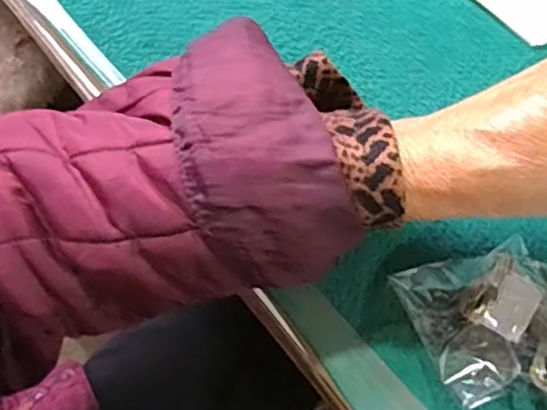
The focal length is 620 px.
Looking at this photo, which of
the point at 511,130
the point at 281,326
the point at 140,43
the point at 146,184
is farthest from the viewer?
the point at 140,43

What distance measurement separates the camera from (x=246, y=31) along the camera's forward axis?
0.27 m

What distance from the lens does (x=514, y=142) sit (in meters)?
0.22

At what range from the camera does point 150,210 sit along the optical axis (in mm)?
245

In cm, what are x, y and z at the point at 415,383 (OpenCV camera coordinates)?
(6.3, 7.8, 28.4)

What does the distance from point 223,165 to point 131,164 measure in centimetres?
4.0

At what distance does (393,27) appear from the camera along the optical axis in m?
0.34

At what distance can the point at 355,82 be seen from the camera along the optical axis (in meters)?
0.33

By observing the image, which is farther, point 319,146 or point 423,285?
point 423,285

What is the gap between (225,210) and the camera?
0.780ft

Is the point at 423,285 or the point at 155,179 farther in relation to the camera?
the point at 423,285

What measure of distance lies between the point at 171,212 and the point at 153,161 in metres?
0.02

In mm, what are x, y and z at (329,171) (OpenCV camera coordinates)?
(21, -13, 234)

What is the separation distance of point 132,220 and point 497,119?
14.3cm

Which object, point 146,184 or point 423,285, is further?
point 423,285

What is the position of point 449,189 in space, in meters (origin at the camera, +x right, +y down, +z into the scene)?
(0.065, -0.006, 0.231)

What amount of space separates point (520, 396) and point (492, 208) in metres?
0.10

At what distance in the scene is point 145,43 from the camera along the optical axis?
1.112 feet

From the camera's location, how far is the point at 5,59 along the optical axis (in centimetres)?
53.7

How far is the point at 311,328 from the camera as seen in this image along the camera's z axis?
28.7 centimetres

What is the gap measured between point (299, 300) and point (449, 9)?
0.618 ft

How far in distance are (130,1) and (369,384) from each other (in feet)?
0.80

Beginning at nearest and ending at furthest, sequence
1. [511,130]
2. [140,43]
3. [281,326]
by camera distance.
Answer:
[511,130]
[281,326]
[140,43]
